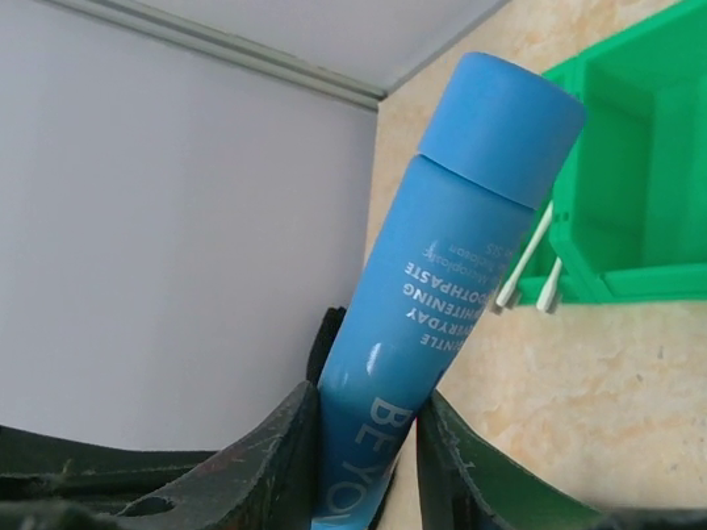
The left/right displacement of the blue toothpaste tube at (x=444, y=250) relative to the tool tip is 1.6cm to the right.
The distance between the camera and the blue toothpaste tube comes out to 11.1cm.
